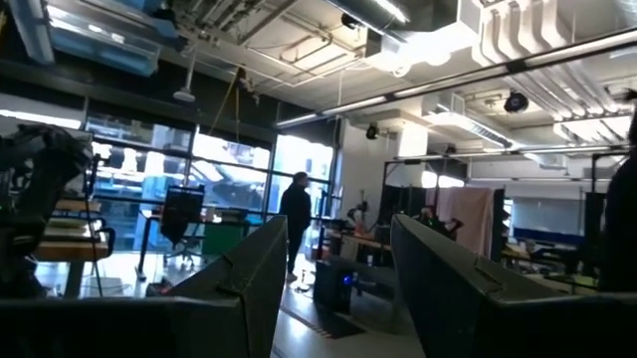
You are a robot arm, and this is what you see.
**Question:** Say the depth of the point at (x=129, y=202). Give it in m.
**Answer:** About 3.94 metres.

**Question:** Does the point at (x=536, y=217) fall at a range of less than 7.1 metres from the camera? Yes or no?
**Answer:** Yes.

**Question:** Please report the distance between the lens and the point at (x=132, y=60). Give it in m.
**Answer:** About 3.80 metres.

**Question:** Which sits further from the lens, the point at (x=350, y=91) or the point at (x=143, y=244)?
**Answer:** The point at (x=350, y=91).

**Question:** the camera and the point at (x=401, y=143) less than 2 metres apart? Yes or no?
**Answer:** No.

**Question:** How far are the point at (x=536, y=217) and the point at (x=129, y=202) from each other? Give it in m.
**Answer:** About 5.09 metres.

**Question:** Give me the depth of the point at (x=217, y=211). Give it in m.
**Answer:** About 3.82 metres.

